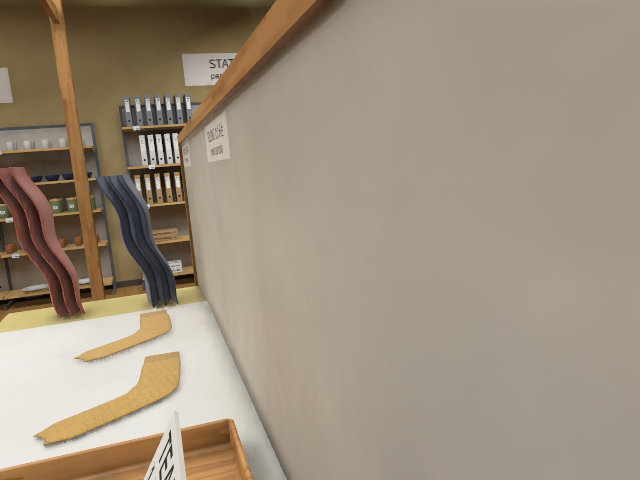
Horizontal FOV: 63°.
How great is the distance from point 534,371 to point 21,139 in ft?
19.855

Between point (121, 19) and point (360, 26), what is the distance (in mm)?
5970

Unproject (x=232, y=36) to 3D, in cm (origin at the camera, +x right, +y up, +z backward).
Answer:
(-97.6, 227.0, -580.8)

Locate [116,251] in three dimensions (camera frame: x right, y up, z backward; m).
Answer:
(-2.229, -0.126, -5.706)

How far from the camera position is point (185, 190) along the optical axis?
6.519 feet

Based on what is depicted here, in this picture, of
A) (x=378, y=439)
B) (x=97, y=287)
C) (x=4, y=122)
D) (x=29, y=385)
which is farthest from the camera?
(x=4, y=122)

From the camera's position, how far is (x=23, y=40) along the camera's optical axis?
5197 millimetres

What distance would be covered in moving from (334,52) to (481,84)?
16.5 centimetres

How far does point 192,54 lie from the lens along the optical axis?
5692 millimetres

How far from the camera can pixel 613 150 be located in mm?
148

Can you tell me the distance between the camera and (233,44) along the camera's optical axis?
582.2 cm

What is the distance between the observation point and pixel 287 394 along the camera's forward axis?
63.4cm

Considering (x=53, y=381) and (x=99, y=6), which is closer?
(x=53, y=381)

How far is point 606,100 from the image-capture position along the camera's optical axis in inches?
5.82

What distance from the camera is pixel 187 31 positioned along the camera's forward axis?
565.8 cm

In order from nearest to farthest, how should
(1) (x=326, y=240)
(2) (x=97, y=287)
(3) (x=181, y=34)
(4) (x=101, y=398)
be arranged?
(1) (x=326, y=240) < (4) (x=101, y=398) < (2) (x=97, y=287) < (3) (x=181, y=34)

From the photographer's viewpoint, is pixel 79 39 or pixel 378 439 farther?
pixel 79 39

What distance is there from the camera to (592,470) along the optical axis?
17.0cm

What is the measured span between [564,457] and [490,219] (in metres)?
0.089

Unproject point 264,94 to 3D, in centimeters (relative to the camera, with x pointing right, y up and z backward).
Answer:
(-5.9, 15.4, -55.2)

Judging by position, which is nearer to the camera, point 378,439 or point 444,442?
point 444,442

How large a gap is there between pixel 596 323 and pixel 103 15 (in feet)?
20.293

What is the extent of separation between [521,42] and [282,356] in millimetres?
515
